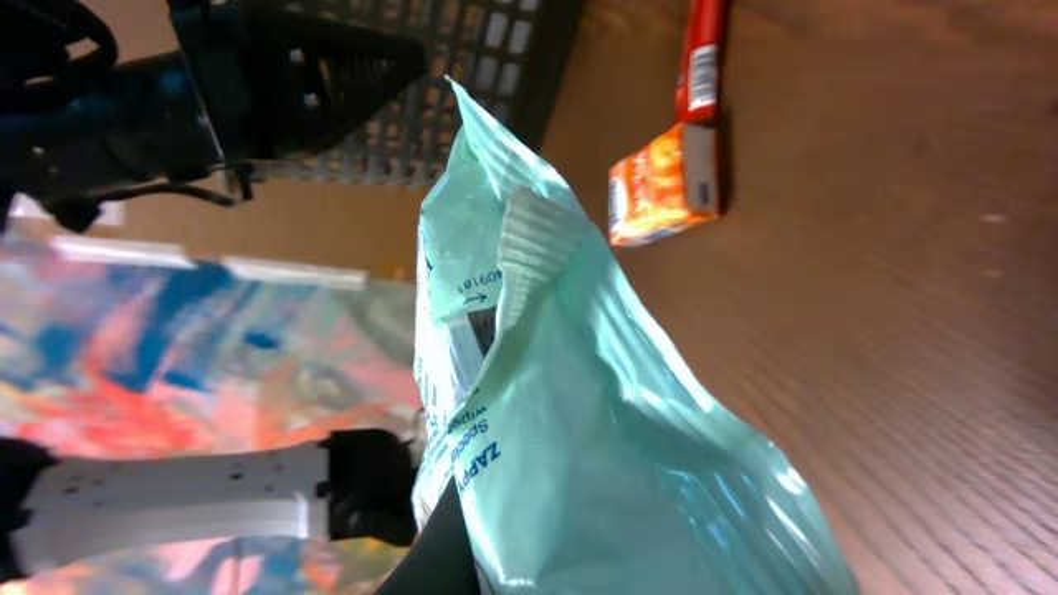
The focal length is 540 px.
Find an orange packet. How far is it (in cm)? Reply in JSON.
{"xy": [663, 180], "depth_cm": 29.0}
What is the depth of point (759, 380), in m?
0.253
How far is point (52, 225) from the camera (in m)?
0.803
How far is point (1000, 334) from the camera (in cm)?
16.7
